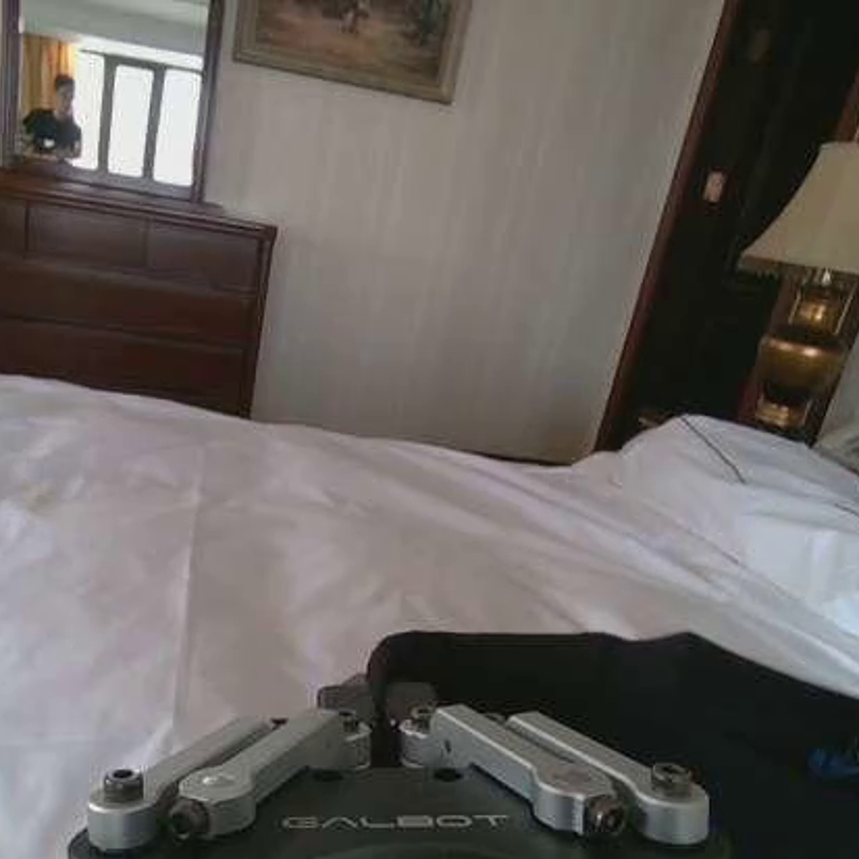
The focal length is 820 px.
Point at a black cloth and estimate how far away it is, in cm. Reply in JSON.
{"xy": [53, 134], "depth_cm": 279.5}
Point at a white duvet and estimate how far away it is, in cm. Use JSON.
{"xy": [88, 577], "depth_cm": 72.0}
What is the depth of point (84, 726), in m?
0.536
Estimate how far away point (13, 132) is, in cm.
276.1
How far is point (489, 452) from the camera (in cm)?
353.5
